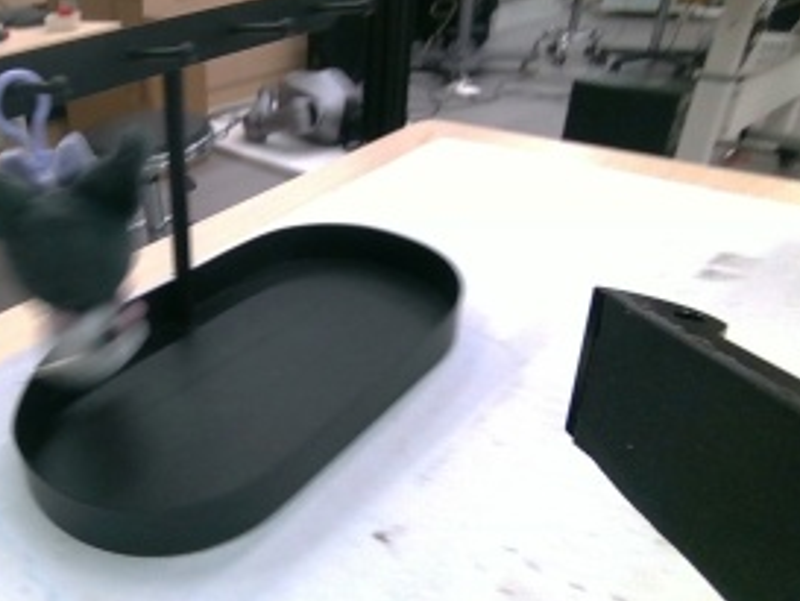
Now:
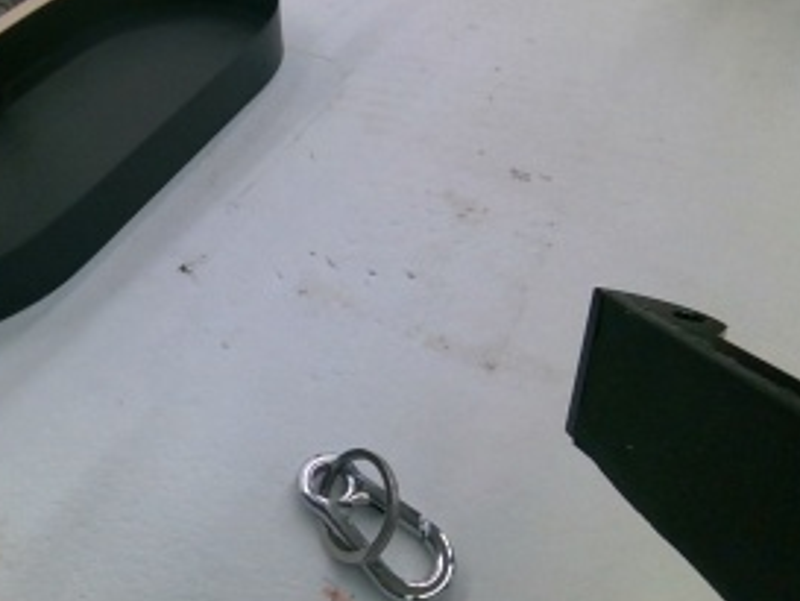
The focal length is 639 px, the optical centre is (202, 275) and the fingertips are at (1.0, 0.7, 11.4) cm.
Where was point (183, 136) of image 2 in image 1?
[377, 400]
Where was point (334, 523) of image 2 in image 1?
out of view
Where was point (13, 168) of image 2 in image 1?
[205, 390]
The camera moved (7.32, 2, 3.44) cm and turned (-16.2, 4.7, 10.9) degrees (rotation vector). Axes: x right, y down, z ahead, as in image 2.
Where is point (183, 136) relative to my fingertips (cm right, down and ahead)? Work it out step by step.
Same point in image 1: (377, 400)
Lens distortion: small
With the camera's turn undone = (377, 400) rotated by (16.2, -4.7, -10.9) degrees = (323, 189)
Parallax in x = 323 - 183 = 140 px
Pixels from centre = 323 - 202 = 121 px
Depth = (focal length * move right - pixels from centre * move ahead) / parallax = (639 * 7.32 - 121 * 3.44) / 140 = (4677.48 - 416.24) / 140 = 4261.24 / 140 = 30.4 cm
Right of the camera = (x - centre x) * depth / focal length = (183 - 202) * 30.4 / 639 = -0.9 cm
Down from the camera = (y - centre y) * depth / focal length = (136 - 275) * 30.4 / 639 = -6.6 cm
Offset = (right, down, depth) - fingertips = (-0.9, -6.6, 30.4) - (1.0, 0.7, 11.4) = (-1.9, -7.3, 19.0) cm
Would the fingertips close on that exact spot? no
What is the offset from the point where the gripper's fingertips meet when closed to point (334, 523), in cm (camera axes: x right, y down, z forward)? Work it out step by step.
Same point in image 1: out of view, so can't triangulate
Depth ~ 17.8 cm
Right of the camera = (x - centre x) * depth / focal length = (334 - 202) * 17.8 / 639 = 3.7 cm
Down from the camera = (y - centre y) * depth / focal length = (523 - 275) * 17.8 / 639 = 6.9 cm
Offset = (right, down, depth) - fingertips = (3.7, 6.9, 17.8) - (1.0, 0.7, 11.4) = (2.7, 6.2, 6.4) cm
Would the fingertips close on that exact spot? no
